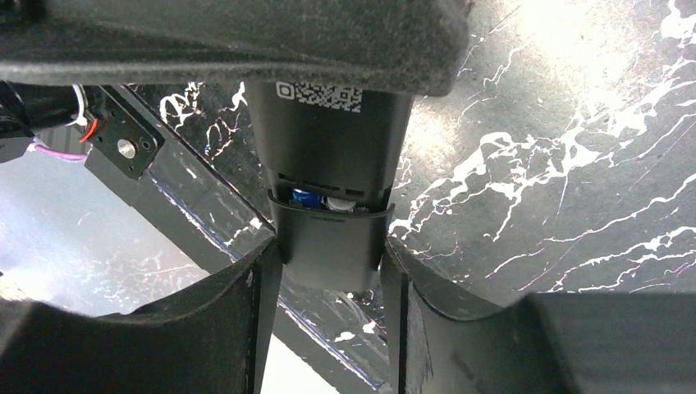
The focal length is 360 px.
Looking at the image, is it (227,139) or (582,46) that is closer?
(582,46)

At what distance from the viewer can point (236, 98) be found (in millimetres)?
291

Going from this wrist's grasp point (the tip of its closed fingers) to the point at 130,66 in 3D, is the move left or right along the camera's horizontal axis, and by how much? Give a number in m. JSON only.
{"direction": "left", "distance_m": 0.028}

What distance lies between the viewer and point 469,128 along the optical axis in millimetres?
249

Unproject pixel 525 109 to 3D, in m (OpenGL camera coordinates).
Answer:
(0.116, 0.060, -0.233)

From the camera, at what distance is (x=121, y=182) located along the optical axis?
1.257ft

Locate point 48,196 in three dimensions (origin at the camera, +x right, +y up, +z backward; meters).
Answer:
(-0.374, 0.005, -0.437)

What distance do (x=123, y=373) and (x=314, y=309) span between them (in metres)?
0.359

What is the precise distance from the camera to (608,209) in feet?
0.817

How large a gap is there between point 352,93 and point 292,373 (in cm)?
47.0

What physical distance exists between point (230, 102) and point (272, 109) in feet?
0.764

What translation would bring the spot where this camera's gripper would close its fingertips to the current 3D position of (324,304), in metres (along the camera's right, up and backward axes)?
(-0.018, -0.095, -0.237)

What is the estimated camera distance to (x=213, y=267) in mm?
407

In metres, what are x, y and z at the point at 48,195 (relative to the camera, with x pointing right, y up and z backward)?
(-0.374, 0.006, -0.437)

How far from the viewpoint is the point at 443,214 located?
0.289 m

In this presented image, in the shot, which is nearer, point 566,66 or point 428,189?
point 566,66

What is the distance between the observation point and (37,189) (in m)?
0.436

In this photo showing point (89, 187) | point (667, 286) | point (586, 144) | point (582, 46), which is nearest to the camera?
point (582, 46)

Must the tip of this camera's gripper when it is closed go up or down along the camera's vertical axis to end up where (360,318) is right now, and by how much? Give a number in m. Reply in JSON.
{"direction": "down", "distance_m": 0.108}

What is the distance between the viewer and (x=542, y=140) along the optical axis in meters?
0.239

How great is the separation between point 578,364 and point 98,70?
0.074 meters

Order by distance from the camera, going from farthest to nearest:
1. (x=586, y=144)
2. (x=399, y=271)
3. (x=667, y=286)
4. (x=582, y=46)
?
(x=667, y=286) > (x=586, y=144) > (x=582, y=46) > (x=399, y=271)

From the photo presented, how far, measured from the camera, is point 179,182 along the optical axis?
0.361 m

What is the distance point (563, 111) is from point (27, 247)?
0.682m

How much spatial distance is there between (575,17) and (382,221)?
185mm

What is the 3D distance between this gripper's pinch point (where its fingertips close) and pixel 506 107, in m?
0.163

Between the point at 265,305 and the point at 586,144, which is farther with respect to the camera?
the point at 586,144
